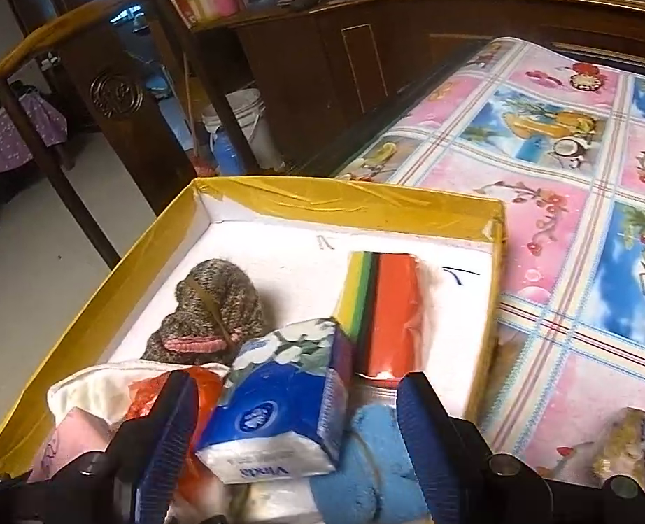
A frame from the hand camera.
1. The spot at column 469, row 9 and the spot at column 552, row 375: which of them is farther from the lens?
That's the spot at column 469, row 9.
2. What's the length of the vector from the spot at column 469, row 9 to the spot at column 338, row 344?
~1284 mm
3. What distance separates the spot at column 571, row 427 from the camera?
Depth: 175 mm.
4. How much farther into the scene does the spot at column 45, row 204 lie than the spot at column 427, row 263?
2402 mm more distance.
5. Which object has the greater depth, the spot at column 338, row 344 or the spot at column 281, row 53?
the spot at column 281, row 53
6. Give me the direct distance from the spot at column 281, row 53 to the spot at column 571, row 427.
1594 mm or so.
